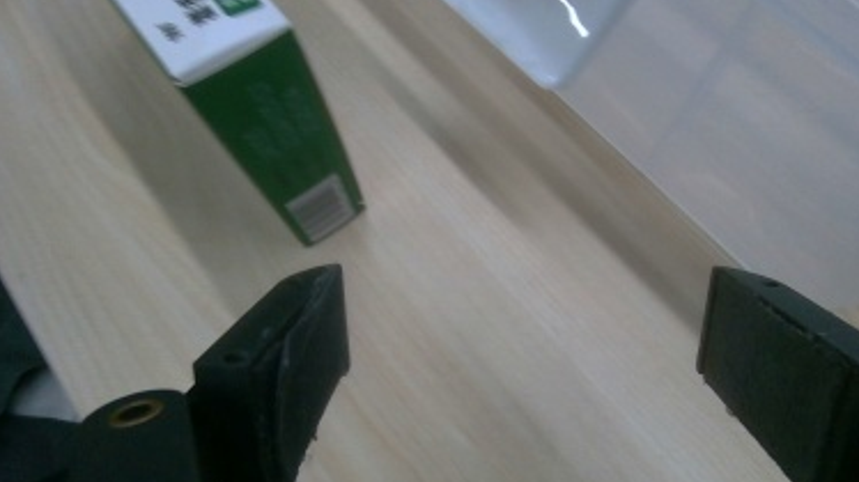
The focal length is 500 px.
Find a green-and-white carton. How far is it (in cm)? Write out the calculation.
Location: (214, 33)
Endpoints: (206, 118), (298, 46)
Size in the image = sqrt((298 - 206)**2 + (118 - 46)**2) = 117 px
Physical size ~ 2.6 cm
Distance from the camera = focal length * physical size / size in the image = 500 * 2.6 / 117 = 11.1 cm
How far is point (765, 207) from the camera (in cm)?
20.4
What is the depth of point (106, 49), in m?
0.21
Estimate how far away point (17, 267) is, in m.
0.18
